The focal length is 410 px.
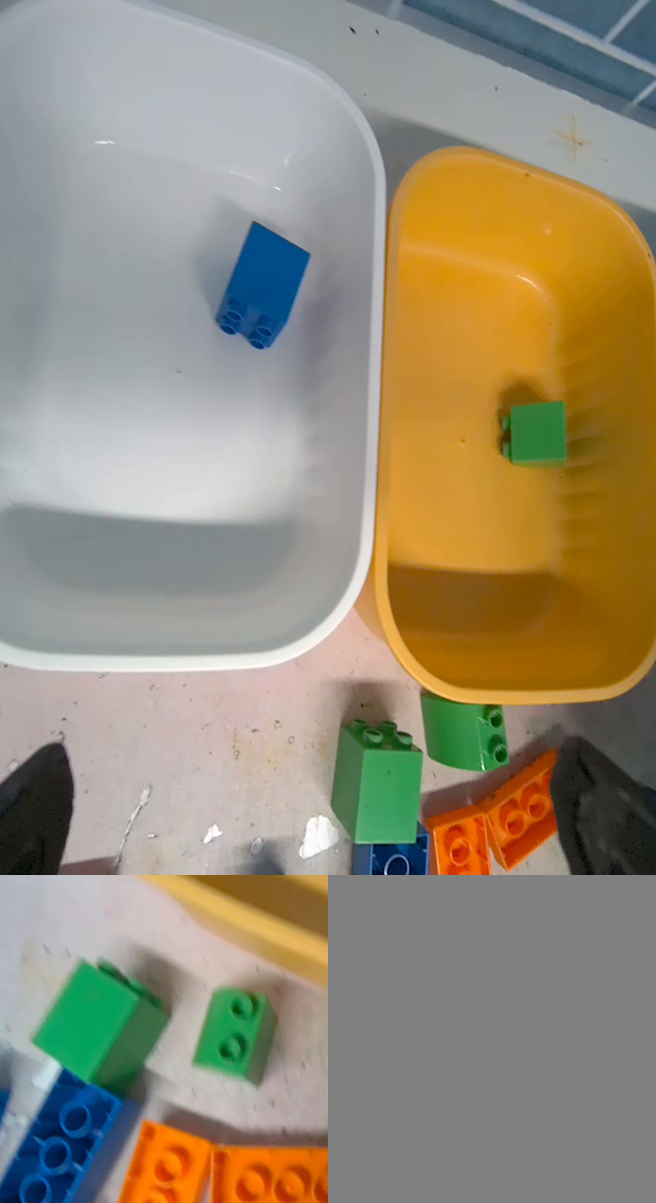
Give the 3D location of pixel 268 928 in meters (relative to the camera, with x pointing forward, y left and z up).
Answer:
(0.126, -0.032, 0.031)

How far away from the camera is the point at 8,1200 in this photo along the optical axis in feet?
0.654

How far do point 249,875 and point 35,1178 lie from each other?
158 millimetres

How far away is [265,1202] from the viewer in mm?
163

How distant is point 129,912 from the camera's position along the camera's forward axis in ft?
0.750

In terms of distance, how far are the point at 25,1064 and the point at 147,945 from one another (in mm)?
81

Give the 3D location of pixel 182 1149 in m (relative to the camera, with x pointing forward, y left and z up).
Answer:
(0.183, -0.009, -0.045)

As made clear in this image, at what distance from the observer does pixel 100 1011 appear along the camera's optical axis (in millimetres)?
185

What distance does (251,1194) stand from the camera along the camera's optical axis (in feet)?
0.545

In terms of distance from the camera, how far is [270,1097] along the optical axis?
0.179 metres

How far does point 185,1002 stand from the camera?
0.675ft

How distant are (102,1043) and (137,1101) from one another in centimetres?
3.6

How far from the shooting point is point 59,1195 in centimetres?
19.1

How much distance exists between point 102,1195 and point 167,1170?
36mm

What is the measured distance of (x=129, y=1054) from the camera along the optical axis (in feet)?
0.636

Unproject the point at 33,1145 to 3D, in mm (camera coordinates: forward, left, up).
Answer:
(200, 52, -44)
